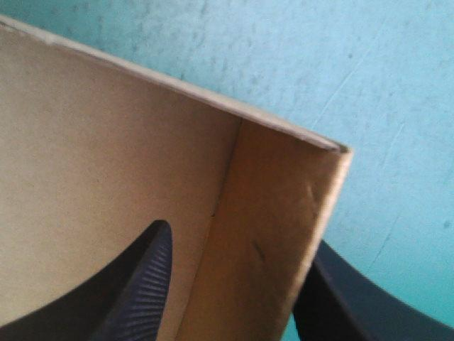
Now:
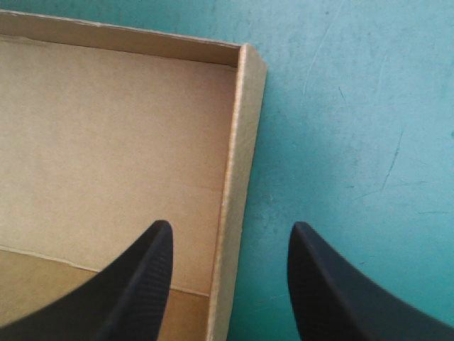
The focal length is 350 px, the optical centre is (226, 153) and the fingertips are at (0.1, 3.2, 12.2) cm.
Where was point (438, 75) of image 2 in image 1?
[447, 158]
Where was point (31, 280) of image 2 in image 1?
out of view
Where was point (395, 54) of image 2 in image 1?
[411, 125]
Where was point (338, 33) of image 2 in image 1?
[357, 85]
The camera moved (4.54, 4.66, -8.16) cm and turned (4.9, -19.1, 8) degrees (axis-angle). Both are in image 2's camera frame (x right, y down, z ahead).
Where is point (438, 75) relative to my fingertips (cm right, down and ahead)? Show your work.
In image 1: (447, 158)
Lens distortion: small
With the camera's turn undone = (447, 158) rotated by (-4.9, 19.1, -8) degrees = (664, 143)
Parallax in x = 664 − 438 = 226 px
Pixels from centre = 664 − 226 = 438 px
Depth = (focal length × move right − pixels from centre × move ahead) ÷ parallax = (350 × 4.54 − 438 × (-8.16)) ÷ 226 = (1589 − (-3574.08)) ÷ 226 = 5163.08 ÷ 226 = 22.8 cm
Right of the camera ≈ 13.6 cm
Down from the camera ≈ -5.0 cm
From the fingertips = (right, down, depth) − fingertips = (13.6, -5.0, 22.8) − (0.1, 3.2, 12.2) = (13.5, -8.2, 10.6) cm
Is that point where the fingertips would close? no
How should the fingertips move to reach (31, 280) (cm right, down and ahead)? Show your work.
In image 1: out of view, so can't triangulate
Estimated depth ≈ 26.7 cm
Right of the camera ≈ -14.7 cm
Down from the camera ≈ 9.5 cm
From the fingertips = (right, down, depth) − fingertips = (-14.7, 9.5, 26.7) − (0.1, 3.2, 12.2) = (-14.8, 6.3, 14.5) cm
Is that point where the fingertips would close? no
